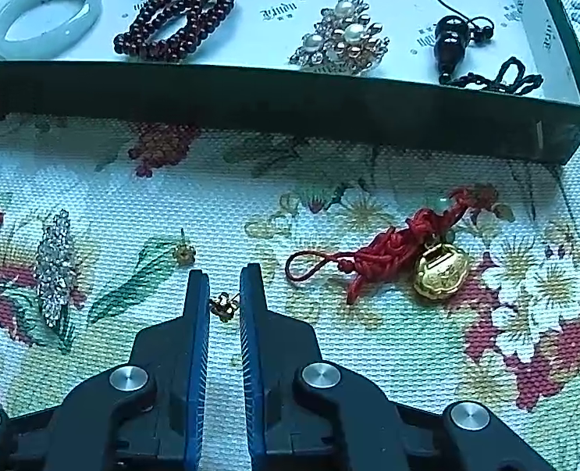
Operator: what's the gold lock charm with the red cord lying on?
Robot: the floral cloth
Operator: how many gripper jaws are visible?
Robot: There are two gripper jaws visible.
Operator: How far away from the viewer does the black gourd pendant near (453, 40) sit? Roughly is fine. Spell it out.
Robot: nineteen centimetres
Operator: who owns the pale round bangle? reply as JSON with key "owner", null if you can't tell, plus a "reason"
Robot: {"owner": null, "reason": "can't tell ownership from the photo"}
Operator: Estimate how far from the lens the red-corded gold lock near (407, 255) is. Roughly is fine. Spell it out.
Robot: fifteen centimetres
